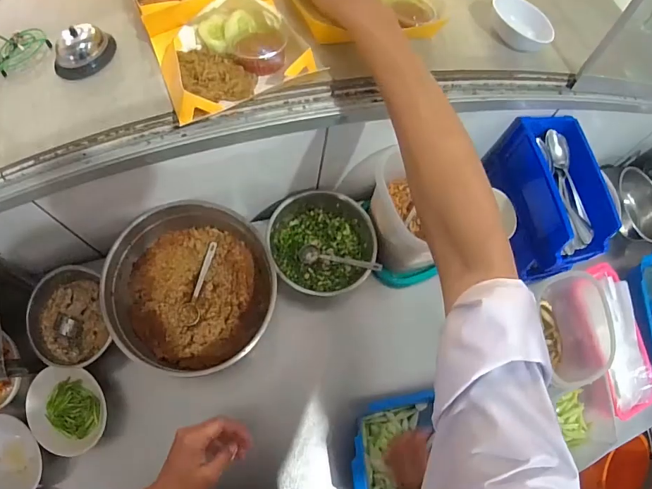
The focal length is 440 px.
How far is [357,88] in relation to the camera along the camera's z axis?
49.0 centimetres

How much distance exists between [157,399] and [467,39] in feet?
2.500

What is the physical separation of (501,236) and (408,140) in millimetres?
114

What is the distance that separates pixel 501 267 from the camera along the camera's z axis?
33.5 cm

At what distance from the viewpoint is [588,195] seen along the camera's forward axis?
0.649 metres

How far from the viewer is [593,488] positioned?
120.3 centimetres

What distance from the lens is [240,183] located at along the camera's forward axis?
0.745 m

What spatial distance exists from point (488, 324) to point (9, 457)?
0.790 metres

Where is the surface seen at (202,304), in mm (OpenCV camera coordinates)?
(-205, 99, 694)

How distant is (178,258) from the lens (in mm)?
694

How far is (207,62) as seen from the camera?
1.427 ft

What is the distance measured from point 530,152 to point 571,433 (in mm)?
474

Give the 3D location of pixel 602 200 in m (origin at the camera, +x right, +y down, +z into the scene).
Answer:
(0.475, -0.092, 0.627)

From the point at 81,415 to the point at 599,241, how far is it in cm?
94.1

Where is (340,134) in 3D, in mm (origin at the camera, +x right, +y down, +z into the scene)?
(30, -185, 718)

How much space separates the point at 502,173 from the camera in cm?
72.1

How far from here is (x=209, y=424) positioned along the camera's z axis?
0.459 m
